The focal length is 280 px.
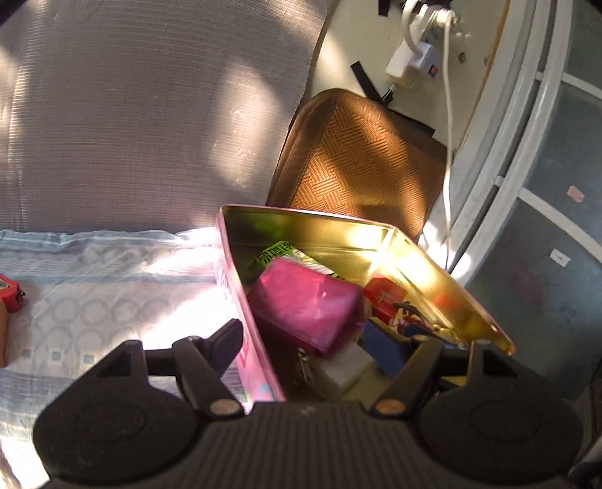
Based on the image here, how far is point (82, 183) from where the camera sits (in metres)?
0.244

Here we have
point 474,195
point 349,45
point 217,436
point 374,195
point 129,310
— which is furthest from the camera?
point 474,195

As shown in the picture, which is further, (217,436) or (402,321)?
(402,321)

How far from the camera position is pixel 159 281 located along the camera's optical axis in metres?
0.281

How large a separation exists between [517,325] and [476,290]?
121mm

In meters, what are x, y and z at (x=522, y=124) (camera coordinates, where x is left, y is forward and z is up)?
(-0.446, 0.400, 0.275)

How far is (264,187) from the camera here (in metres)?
0.364

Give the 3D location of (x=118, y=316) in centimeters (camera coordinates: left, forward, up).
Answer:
(18.3, 22.1, -5.7)

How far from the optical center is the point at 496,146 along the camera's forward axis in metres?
0.464

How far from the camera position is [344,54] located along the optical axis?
0.978ft

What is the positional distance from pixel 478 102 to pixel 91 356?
0.748 m

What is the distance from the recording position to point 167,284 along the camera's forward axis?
283mm

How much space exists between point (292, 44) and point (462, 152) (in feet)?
1.389

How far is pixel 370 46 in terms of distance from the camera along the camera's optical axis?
302 mm

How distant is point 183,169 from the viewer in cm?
30.2

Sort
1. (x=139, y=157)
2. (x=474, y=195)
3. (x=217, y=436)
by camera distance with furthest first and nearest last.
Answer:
(x=474, y=195) → (x=139, y=157) → (x=217, y=436)

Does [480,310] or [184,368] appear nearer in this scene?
[184,368]

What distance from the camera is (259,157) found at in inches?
13.25

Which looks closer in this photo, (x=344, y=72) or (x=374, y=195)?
(x=344, y=72)

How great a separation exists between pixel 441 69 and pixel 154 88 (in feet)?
1.202

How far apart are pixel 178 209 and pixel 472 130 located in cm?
57.4

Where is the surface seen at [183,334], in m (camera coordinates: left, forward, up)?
(0.116, 0.238, -0.073)

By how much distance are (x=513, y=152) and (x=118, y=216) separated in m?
0.695
